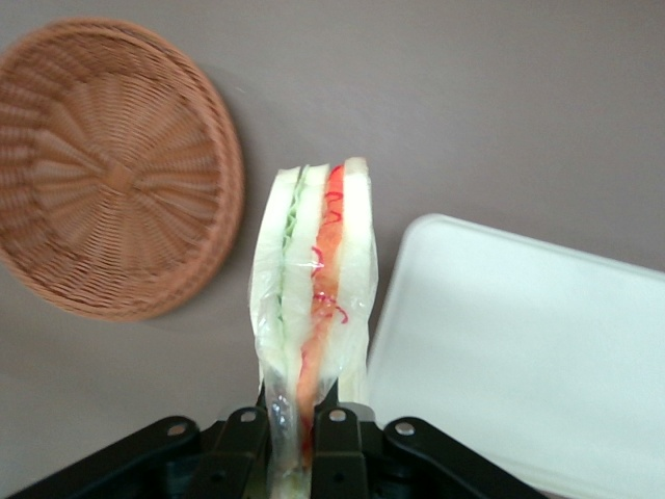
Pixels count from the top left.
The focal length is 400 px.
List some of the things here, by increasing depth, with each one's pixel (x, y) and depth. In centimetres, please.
- brown wicker basket: [122, 177]; 43.4 cm
- white plastic tray: [544, 361]; 43.5 cm

